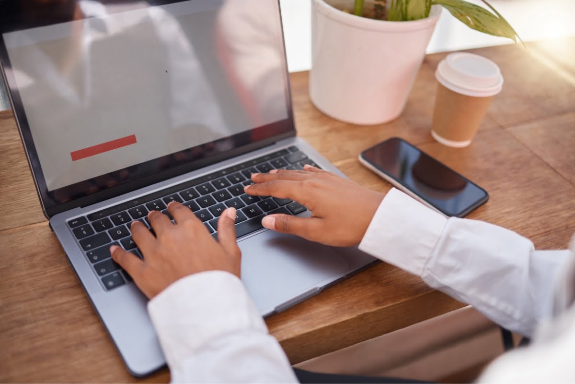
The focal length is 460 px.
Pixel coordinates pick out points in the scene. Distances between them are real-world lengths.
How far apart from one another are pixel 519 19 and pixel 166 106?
3.96 feet

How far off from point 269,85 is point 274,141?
9cm

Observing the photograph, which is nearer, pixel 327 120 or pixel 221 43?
pixel 221 43

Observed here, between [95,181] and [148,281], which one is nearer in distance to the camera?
[148,281]

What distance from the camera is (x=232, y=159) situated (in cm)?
70

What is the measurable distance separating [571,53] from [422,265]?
0.88 m

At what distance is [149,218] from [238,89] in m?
0.23

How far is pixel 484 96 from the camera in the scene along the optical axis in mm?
742

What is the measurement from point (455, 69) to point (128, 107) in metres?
0.51

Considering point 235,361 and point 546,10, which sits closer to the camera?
point 235,361

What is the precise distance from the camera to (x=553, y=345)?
11.8 inches

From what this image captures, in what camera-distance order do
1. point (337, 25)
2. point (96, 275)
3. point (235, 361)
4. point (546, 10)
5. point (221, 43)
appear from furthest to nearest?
point (546, 10) → point (337, 25) → point (221, 43) → point (96, 275) → point (235, 361)

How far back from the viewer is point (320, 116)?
0.87m

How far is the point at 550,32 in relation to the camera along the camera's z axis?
4.48ft

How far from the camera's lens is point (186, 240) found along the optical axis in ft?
1.69

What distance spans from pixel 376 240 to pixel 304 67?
0.79m

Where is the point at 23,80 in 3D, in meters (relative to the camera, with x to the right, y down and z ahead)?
(-0.30, -0.13, 0.52)

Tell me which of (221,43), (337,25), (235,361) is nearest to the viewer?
(235,361)

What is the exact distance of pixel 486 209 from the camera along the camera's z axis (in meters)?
0.69

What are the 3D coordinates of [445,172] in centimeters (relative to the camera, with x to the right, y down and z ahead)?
(25, -3, 73)

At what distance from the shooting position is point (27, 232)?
60 centimetres

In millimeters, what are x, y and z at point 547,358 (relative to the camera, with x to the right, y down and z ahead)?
(166, 106, 291)

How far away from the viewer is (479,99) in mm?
747
